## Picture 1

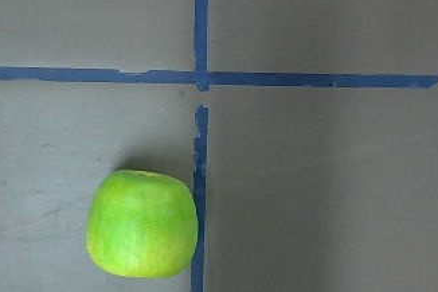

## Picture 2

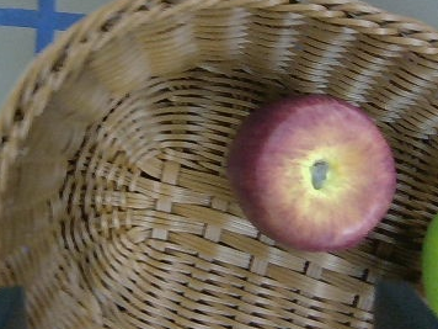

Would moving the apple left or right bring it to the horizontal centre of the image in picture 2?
Left.
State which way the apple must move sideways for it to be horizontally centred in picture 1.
Right.
